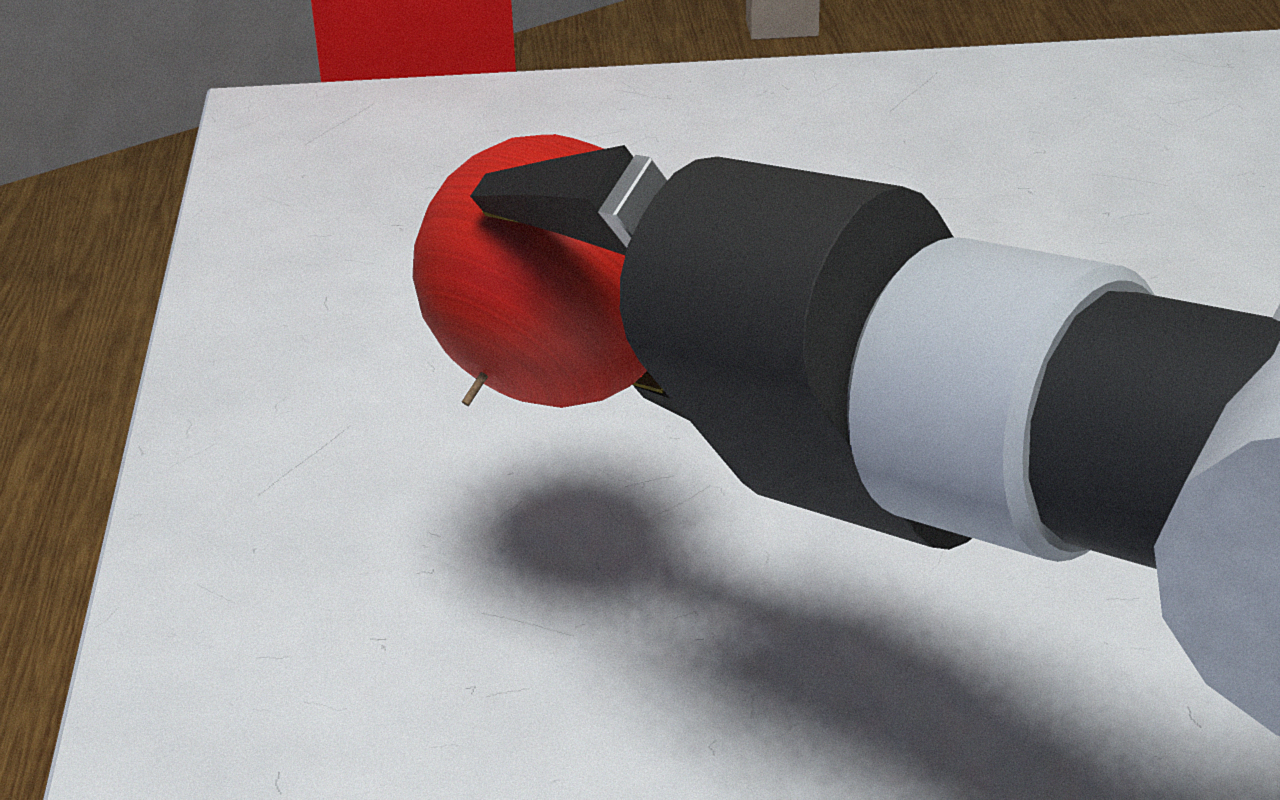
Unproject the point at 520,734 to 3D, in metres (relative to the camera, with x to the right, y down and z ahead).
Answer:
(-0.036, 0.100, 0.613)

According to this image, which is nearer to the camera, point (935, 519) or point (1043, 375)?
point (1043, 375)

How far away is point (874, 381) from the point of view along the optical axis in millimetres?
465

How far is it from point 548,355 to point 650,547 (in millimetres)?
145

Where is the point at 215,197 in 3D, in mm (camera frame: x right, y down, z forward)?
(-188, -90, 902)

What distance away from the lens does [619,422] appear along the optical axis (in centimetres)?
74.9

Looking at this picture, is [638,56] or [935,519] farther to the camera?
[638,56]

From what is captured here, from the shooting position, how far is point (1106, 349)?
17.22 inches

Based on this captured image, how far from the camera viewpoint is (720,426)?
516 millimetres

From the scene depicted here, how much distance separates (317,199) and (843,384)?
47.3 centimetres

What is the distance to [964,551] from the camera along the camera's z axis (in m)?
0.681

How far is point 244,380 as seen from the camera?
2.554ft

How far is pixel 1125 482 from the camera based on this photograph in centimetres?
42.9

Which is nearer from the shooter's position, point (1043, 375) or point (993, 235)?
point (1043, 375)

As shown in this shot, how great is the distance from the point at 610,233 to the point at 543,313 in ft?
0.178

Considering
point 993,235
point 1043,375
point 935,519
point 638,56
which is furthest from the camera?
point 638,56

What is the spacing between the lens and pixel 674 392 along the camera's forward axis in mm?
513

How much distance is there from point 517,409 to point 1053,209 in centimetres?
26.5

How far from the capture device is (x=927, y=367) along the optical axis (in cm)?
45.6

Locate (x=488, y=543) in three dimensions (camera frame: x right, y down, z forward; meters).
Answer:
(-0.051, 0.049, 0.691)

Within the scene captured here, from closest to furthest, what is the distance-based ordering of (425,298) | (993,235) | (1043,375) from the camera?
1. (1043,375)
2. (425,298)
3. (993,235)

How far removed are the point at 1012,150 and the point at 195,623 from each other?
44.6cm
